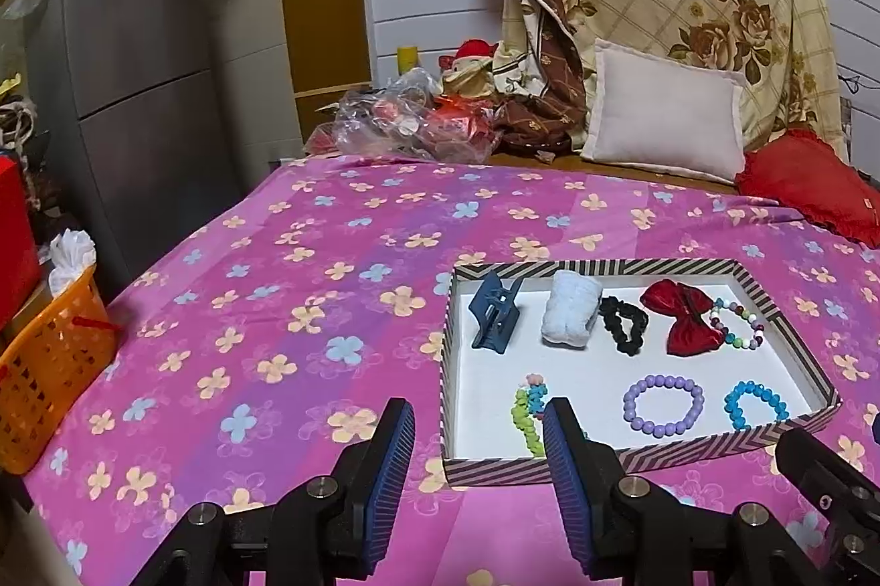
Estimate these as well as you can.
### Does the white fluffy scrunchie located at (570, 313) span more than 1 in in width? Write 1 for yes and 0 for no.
1

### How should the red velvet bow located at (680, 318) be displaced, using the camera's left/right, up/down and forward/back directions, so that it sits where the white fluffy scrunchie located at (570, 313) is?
4.6 in to the left / 0.2 in up / 0.6 in back

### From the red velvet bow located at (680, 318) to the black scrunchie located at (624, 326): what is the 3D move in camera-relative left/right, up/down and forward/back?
2.1 in to the left / 0.3 in down / 0.7 in forward

